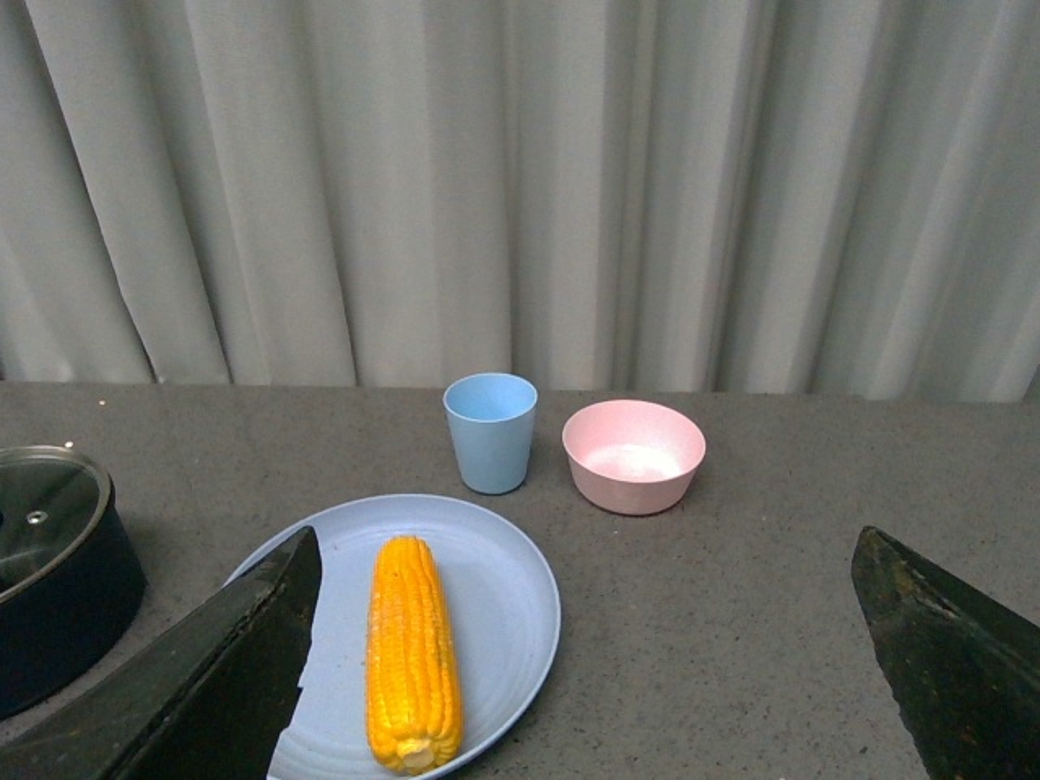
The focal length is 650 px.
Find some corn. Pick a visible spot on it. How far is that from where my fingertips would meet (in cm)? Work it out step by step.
Where the fingertips would meet: pixel (571, 543), depth ≈ 10.0 cm
Corn: pixel (410, 652), depth ≈ 35.8 cm
Ahead = object depth − fingertip depth = 35.8 − 10.0 = 25.8 cm
Right of the fingertips ≈ -6.9 cm
Down from the fingertips ≈ 11.9 cm
Straight-line distance = √(ahead² + right² + down²) = √(25.8² + (-6.9)² + 11.9²) = 29.2 cm
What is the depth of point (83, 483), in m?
0.449
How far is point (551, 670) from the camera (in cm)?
40.6
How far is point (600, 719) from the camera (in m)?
0.376
